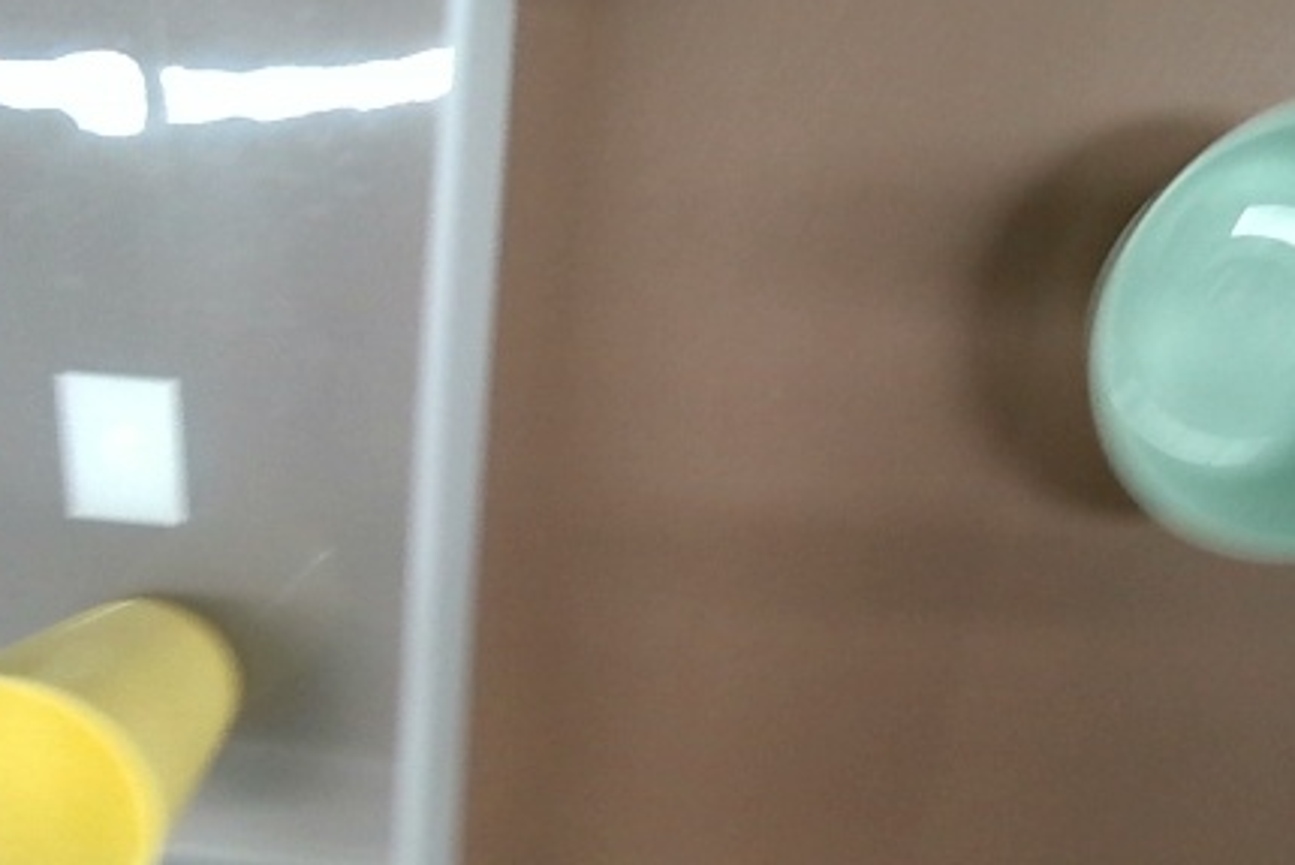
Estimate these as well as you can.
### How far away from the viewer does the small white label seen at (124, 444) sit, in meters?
Approximately 0.359 m.

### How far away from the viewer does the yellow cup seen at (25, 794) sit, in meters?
Approximately 0.332 m.

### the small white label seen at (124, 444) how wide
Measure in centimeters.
Somewhere near 3.9 cm.

